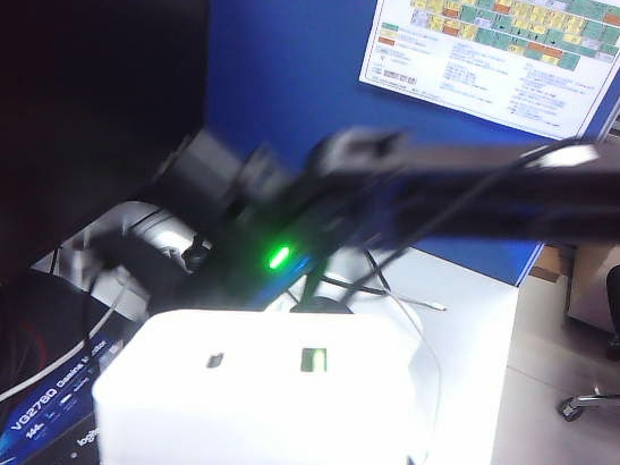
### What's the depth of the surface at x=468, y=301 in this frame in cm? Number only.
75.2

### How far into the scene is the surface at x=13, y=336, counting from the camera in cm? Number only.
51.5

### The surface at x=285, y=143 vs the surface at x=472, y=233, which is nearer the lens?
surface at x=472, y=233

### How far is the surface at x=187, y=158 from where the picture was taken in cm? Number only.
28.7

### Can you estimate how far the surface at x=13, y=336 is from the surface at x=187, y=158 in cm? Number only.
35.1

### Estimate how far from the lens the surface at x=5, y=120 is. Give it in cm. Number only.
34.7

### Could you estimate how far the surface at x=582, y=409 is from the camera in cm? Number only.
151.2

